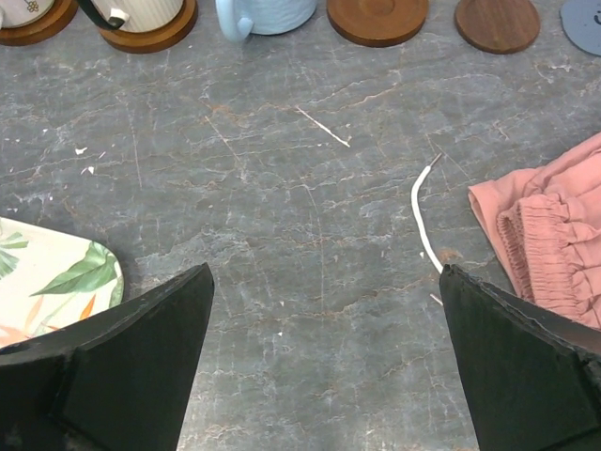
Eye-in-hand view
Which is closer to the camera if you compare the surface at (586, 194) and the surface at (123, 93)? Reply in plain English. Going with the surface at (586, 194).
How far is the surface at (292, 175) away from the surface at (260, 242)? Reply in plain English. About 7.0 centimetres.
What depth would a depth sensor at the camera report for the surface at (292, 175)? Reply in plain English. That's 37.2 centimetres.
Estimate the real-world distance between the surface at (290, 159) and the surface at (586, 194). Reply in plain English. About 25.0 centimetres apart.
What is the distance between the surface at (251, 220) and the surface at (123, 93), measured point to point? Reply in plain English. Around 19.6 centimetres.
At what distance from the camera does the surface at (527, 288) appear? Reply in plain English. Approximately 30.2 centimetres.
